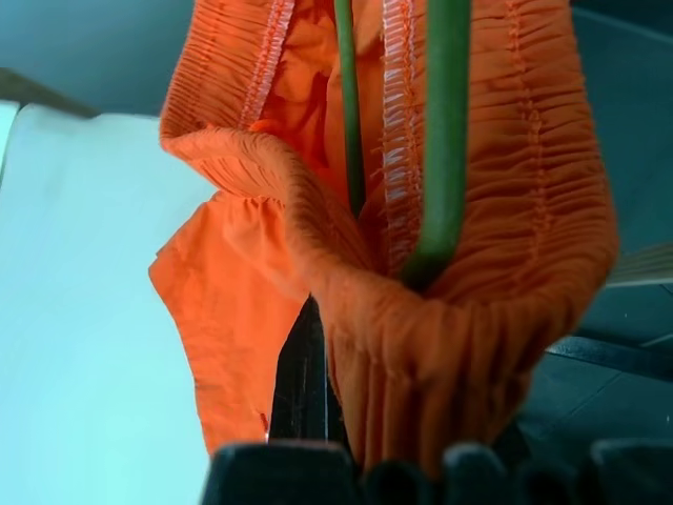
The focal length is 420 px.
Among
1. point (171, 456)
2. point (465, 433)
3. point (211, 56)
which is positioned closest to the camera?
point (465, 433)

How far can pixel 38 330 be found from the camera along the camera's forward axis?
1.362ft

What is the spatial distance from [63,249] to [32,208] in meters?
0.072

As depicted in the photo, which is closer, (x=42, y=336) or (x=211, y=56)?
(x=211, y=56)

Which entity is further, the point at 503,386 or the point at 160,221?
the point at 160,221

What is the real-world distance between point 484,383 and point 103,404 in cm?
39.0

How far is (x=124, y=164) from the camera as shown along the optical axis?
0.406m

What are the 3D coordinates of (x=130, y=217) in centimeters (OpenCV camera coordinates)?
(-19.0, -3.2, 39.3)

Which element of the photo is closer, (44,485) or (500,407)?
(500,407)

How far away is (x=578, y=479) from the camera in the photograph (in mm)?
55

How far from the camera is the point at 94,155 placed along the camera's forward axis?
42.2 centimetres

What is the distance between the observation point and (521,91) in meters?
0.096

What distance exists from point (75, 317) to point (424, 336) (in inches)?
16.43

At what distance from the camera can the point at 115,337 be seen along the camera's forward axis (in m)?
0.378

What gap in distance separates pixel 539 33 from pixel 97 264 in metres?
0.414

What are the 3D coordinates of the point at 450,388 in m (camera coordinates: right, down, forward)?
(0.023, 0.027, 0.081)

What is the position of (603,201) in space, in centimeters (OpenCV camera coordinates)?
(6.5, -1.2, 9.8)

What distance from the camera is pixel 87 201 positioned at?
0.415m

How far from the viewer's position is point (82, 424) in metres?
0.378

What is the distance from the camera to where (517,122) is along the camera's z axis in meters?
0.095

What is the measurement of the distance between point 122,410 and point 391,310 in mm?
364

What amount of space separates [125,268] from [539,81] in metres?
0.380

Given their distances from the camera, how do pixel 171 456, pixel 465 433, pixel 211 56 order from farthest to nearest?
pixel 171 456, pixel 211 56, pixel 465 433
